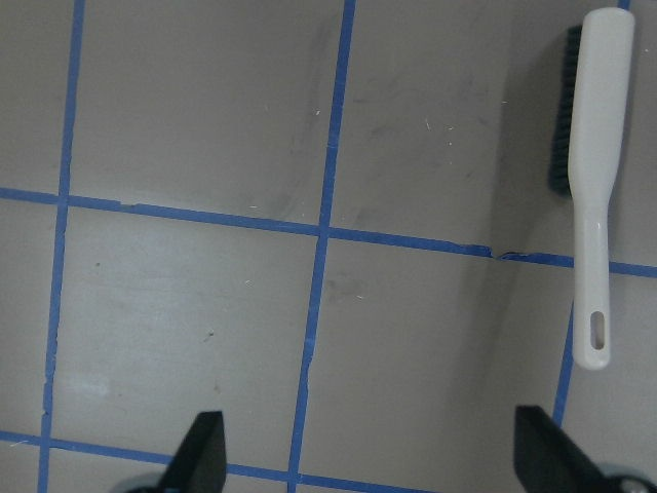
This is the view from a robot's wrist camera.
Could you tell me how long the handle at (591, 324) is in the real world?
close to 12.0 cm

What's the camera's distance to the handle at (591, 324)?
35.1 cm from the camera.

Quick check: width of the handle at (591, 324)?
Looks like 2.3 cm.

